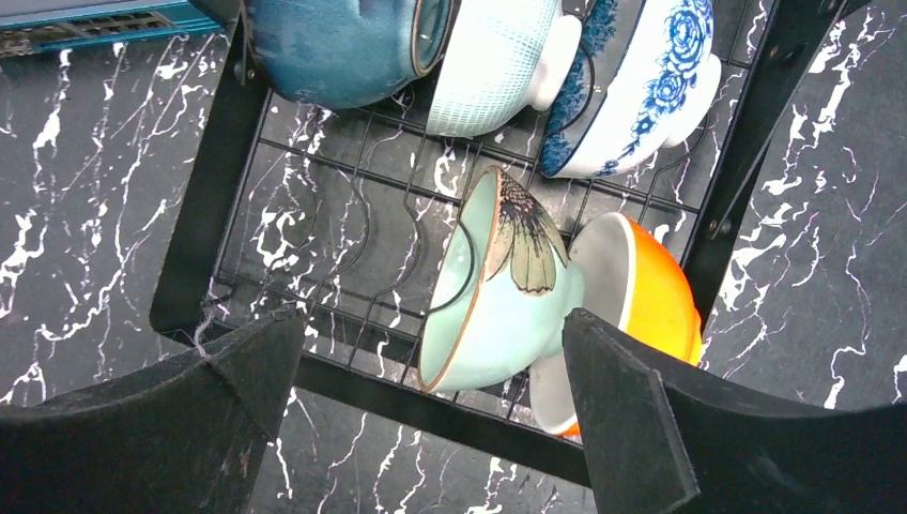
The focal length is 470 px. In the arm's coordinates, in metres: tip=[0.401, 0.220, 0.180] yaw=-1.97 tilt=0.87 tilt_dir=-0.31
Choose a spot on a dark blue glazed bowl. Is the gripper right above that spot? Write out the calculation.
Dark blue glazed bowl: pixel (332, 43)
Spot straight below the gripper: (462, 288)
Error right in the picture ≈ -0.051 m
Error up in the picture ≈ 0.114 m
Picture right, in the arm's axes = (cos(yaw), sin(yaw)) = (cos(-1.97), sin(-1.97)) = (-0.389, -0.921)
Picture up, in the arm's axes = (-sin(yaw), cos(yaw)) = (0.921, -0.389)
Move = error right × picture right + error up × picture up = -0.051 × (-0.389, -0.921) + 0.114 × (0.921, -0.389) = (0.125, 0.003) m
Goal = tip + move = (0.401, 0.220) + (0.125, 0.003) = (0.526, 0.223) m
Length of the move = √(0.125² + 0.003²) = 0.125 m
Lined up (within 0.02 m)? 0.125 ≥ 0.02, so no
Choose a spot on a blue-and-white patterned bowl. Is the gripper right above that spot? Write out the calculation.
Blue-and-white patterned bowl: pixel (641, 86)
Spot straight below the gripper: (462, 288)
Error right in the picture ≈ 0.080 m
Error up in the picture ≈ 0.088 m
Picture right, in the arm's axes = (cos(yaw), sin(yaw)) = (cos(-1.97), sin(-1.97)) = (-0.389, -0.921)
Picture up, in the arm's axes = (-sin(yaw), cos(yaw)) = (0.921, -0.389)
Move = error right × picture right + error up × picture up = 0.080 × (-0.389, -0.921) + 0.088 × (0.921, -0.389) = (0.050, -0.108) m
Goal = tip + move = (0.401, 0.220) + (0.050, -0.108) = (0.451, 0.112) m
Length of the move = √(0.050² + (-0.108)²) = 0.119 m
Lined up (within 0.02 m)? 0.119 ≥ 0.02, so no
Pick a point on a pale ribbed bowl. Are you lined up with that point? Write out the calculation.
Pale ribbed bowl: pixel (492, 54)
Spot straight below the gripper: (462, 288)
Error right in the picture ≈ 0.020 m
Error up in the picture ≈ 0.107 m
Picture right, in the arm's axes = (cos(yaw), sin(yaw)) = (cos(-1.97), sin(-1.97)) = (-0.389, -0.921)
Picture up, in the arm's axes = (-sin(yaw), cos(yaw)) = (0.921, -0.389)
Move = error right × picture right + error up × picture up = 0.020 × (-0.389, -0.921) + 0.107 × (0.921, -0.389) = (0.091, -0.060) m
Goal = tip + move = (0.401, 0.220) + (0.091, -0.060) = (0.492, 0.160) m
Length of the move = √(0.091² + (-0.060)²) = 0.109 m
Lined up (within 0.02 m)? 0.109 ≥ 0.02, so no
